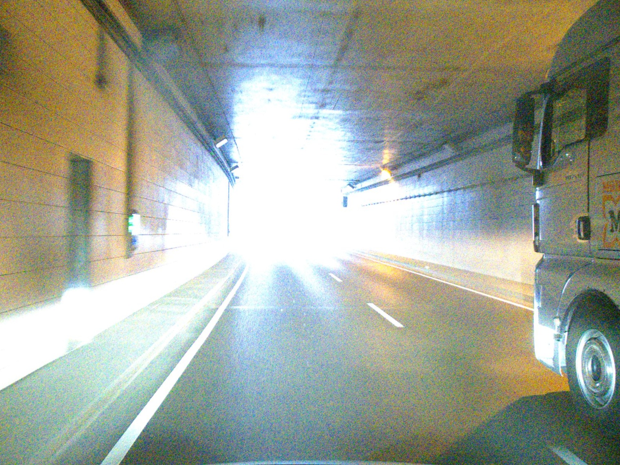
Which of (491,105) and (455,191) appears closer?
(491,105)

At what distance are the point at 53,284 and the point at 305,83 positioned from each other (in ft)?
29.7

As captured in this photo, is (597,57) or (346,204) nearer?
(597,57)

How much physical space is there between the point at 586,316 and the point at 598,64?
1.92 metres

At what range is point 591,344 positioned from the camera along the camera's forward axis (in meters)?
5.12

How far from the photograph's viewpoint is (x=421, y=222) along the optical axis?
2807 centimetres

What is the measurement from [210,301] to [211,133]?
30.1ft

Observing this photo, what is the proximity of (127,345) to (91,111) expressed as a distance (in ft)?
8.95

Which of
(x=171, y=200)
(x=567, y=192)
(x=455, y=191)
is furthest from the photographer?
(x=455, y=191)

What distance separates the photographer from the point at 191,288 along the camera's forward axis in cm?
1441

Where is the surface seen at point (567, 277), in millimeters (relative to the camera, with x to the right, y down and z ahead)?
(2256, 375, 5551)

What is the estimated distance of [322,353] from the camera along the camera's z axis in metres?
7.75

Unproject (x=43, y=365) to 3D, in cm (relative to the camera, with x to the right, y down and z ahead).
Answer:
(-260, 124, 605)

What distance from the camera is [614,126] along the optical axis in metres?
4.81

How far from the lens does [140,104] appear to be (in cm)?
1012

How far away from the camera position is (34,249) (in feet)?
19.1

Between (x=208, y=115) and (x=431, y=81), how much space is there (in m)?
7.32

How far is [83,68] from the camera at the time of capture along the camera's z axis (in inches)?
284

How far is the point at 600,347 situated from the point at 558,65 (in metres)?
2.46

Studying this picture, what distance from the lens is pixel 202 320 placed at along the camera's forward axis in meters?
10.5

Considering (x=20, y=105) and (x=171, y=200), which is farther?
(x=171, y=200)

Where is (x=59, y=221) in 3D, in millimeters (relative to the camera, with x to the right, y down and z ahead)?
(-2622, -114, 6482)

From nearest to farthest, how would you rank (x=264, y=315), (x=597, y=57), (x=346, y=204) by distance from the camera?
(x=597, y=57) < (x=264, y=315) < (x=346, y=204)
